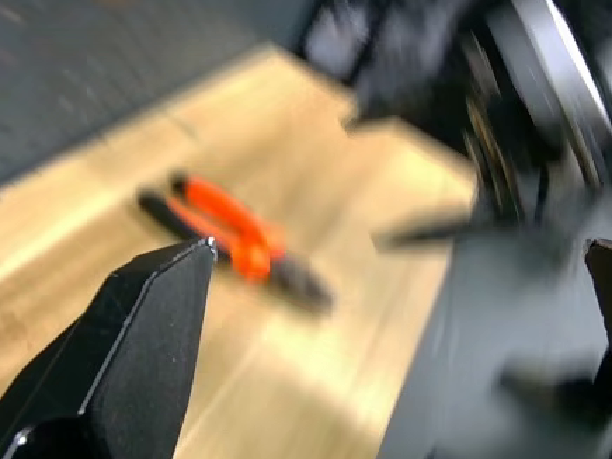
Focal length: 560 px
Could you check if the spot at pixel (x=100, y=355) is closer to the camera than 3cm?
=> no
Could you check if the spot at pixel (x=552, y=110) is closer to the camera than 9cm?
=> no
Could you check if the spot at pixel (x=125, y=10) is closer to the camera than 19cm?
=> no
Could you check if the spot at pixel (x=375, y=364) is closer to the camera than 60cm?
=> yes
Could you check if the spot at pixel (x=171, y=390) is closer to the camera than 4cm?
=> no
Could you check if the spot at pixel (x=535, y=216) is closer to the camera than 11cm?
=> no
